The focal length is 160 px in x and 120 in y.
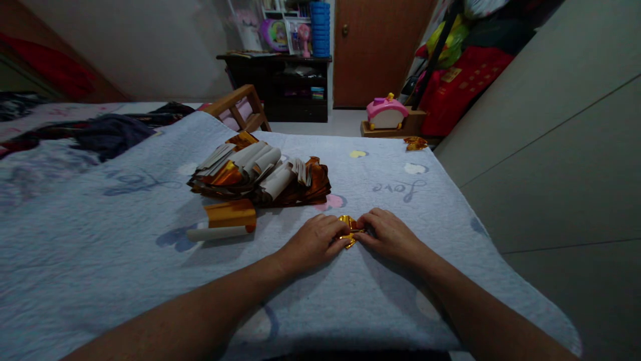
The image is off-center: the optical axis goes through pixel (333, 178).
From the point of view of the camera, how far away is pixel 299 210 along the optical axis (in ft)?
1.108

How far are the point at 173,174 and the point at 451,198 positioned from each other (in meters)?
0.675

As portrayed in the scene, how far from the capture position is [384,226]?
25.2cm

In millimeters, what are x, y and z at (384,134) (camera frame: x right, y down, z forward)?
(344, -396, 1054)

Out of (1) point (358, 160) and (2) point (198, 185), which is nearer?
(2) point (198, 185)

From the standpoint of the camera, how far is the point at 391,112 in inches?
35.95

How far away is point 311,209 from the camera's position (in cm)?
34.0

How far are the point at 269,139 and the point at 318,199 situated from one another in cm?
36.9

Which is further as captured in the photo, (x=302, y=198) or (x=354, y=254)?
(x=302, y=198)

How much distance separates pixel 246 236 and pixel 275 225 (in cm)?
5.5

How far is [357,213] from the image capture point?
1.101ft

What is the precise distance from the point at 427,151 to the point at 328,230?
48.0 cm

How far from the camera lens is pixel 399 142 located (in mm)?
549

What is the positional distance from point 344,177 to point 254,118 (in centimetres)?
80.5

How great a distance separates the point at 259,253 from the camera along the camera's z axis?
10.58 inches

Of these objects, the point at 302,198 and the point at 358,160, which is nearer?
the point at 302,198

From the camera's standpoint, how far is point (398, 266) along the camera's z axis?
0.781 feet

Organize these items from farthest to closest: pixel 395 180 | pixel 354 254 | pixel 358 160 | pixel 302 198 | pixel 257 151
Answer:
pixel 358 160 > pixel 395 180 > pixel 302 198 > pixel 257 151 > pixel 354 254

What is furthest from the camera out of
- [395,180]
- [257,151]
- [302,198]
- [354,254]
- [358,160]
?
[358,160]

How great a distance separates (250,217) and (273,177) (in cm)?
12.8

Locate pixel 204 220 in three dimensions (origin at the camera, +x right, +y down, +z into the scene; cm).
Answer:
(-26.1, 11.3, 31.3)

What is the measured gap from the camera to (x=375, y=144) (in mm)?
544

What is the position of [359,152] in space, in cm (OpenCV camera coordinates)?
(8.4, -11.0, 50.9)
